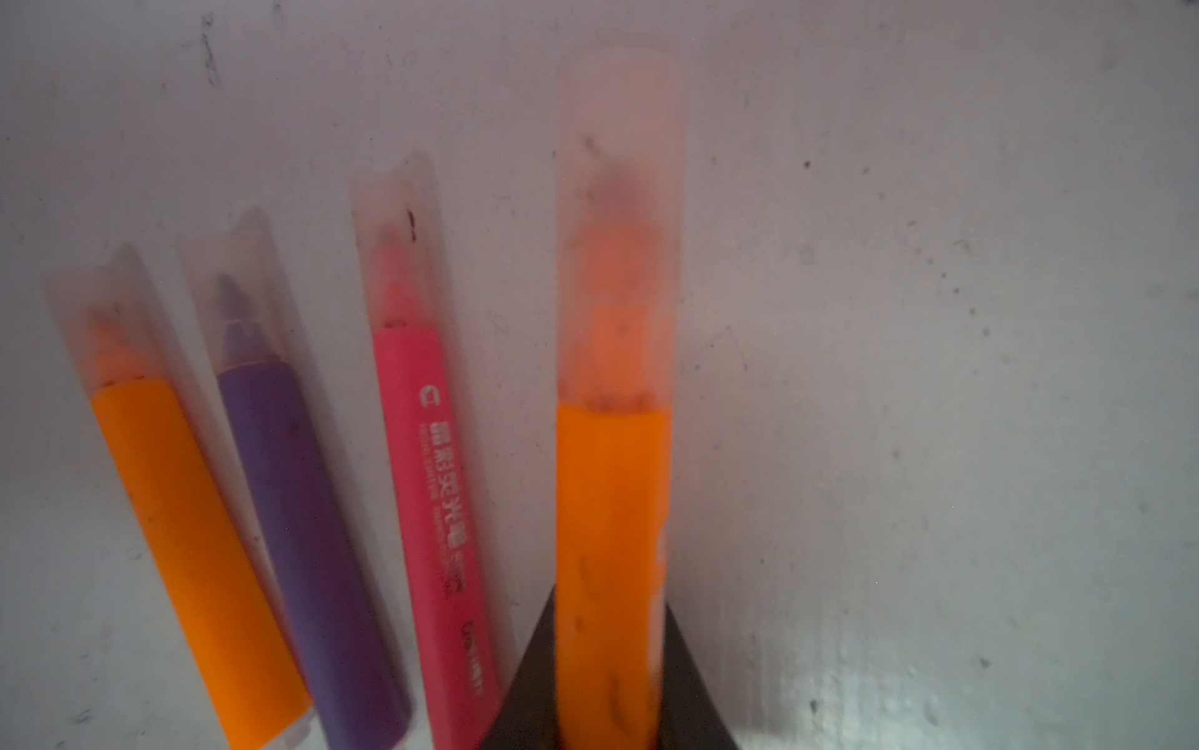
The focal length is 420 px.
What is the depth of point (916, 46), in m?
0.093
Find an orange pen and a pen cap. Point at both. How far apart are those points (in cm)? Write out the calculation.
Orange pen: at (235, 639), depth ≈ 10.2 cm
Pen cap: at (393, 245), depth ≈ 10.1 cm
Gap in the image plane ≈ 9.7 cm
Depth gap = 10.2 - 10.1 = 0.1 cm
Straight-line distance = sqrt(gap in the image plane^2 + depth gap^2) = sqrt(9.7^2 + 0.1^2) = 9.7 cm
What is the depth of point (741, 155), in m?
0.098
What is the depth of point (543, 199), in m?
0.104
